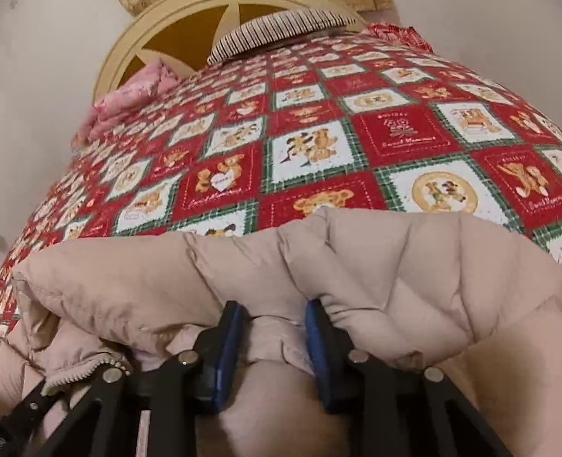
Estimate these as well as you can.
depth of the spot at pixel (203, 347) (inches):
3.1
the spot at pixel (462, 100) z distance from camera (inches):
9.3
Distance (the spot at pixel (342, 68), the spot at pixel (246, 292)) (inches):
19.1
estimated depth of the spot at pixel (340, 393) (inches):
2.4
